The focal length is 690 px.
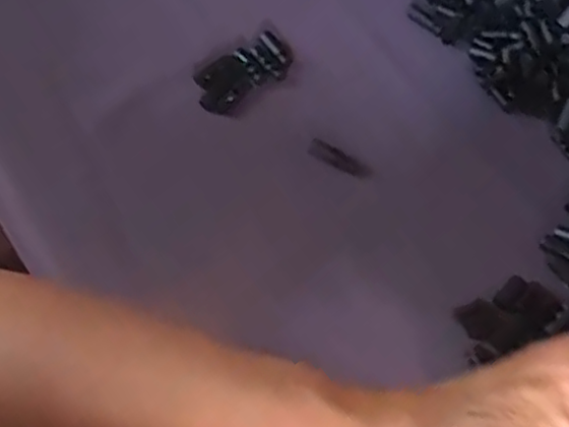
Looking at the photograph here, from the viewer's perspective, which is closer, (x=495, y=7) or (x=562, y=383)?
(x=562, y=383)

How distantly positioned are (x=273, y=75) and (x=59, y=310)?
19.5 cm

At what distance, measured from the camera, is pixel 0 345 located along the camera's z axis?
0.868 ft

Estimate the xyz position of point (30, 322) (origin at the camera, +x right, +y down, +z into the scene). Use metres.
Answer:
(-0.098, 0.042, 0.272)

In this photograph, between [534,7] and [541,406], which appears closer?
[541,406]

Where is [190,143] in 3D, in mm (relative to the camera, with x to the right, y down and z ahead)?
(-55, -41, 407)

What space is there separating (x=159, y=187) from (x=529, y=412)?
0.269m

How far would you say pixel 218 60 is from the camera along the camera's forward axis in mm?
408

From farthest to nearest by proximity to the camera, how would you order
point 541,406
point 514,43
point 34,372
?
point 514,43, point 34,372, point 541,406

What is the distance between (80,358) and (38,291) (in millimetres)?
35

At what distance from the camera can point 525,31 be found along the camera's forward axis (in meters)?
0.400

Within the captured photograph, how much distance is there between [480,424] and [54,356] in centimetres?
15.9

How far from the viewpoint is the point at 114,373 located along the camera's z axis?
0.263 metres

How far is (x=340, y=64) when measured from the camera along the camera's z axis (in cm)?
41.3

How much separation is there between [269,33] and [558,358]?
271mm

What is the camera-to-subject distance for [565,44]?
0.393 metres

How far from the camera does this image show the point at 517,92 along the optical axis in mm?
400

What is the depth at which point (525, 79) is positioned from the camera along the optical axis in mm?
398

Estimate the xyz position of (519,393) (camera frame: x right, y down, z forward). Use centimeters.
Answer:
(7.2, 5.5, 20.6)

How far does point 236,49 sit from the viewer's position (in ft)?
1.349

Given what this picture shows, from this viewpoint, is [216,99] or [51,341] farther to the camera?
[216,99]

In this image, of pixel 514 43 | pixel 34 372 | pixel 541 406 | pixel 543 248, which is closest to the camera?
pixel 541 406

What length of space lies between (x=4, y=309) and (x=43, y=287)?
0.056ft
